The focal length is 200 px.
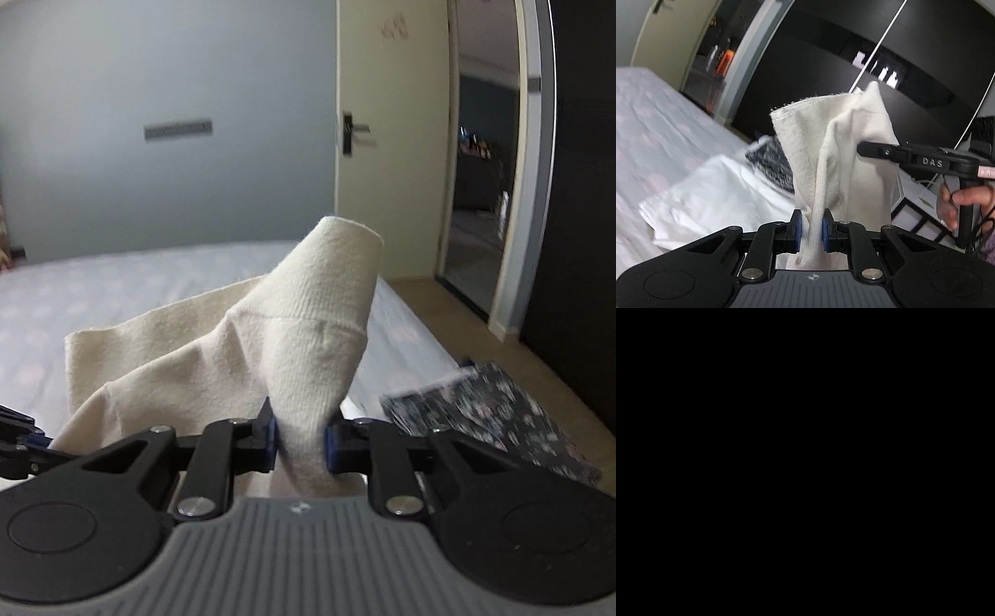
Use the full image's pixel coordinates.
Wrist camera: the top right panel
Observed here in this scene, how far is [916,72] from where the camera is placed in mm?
1228

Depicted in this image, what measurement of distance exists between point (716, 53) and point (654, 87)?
3538 mm

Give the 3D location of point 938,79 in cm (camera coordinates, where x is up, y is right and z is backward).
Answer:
(55.2, 94.6, -117.0)

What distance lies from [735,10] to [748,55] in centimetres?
327.3

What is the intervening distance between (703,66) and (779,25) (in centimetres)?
278.5

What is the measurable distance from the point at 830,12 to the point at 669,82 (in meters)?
1.727

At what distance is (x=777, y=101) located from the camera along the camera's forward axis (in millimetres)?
1676

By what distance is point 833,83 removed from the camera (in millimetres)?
1478

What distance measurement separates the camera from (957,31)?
3.270ft

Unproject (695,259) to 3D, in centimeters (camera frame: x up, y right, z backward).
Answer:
(-3.8, -4.1, -6.0)

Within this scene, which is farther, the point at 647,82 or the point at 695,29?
the point at 695,29

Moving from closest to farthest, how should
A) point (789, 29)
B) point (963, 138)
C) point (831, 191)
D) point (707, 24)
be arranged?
1. point (831, 191)
2. point (963, 138)
3. point (789, 29)
4. point (707, 24)

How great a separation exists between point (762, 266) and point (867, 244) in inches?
1.71

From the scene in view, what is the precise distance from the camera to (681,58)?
5.544ft

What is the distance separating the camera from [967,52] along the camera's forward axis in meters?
1.010

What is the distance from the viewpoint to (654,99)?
2.145ft

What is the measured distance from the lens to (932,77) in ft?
3.885

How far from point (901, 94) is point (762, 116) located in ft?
3.790

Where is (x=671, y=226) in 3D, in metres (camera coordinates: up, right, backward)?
(-0.109, -0.210, -0.253)

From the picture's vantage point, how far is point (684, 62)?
177.8 cm

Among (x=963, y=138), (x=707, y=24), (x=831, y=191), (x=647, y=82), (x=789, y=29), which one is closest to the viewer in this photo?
(x=831, y=191)

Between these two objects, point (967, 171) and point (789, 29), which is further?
point (789, 29)

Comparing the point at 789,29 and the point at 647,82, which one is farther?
the point at 789,29
